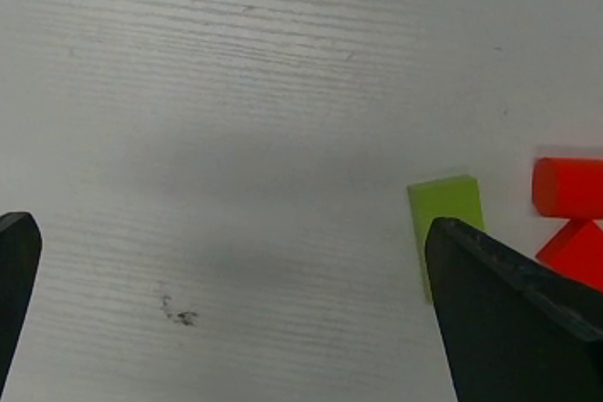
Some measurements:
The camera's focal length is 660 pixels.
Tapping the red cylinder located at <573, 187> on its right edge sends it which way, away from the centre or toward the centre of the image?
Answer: Toward the centre
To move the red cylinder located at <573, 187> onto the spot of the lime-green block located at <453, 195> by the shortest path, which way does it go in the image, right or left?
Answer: Left
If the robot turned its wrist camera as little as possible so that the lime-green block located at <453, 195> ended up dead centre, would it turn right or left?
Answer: Right
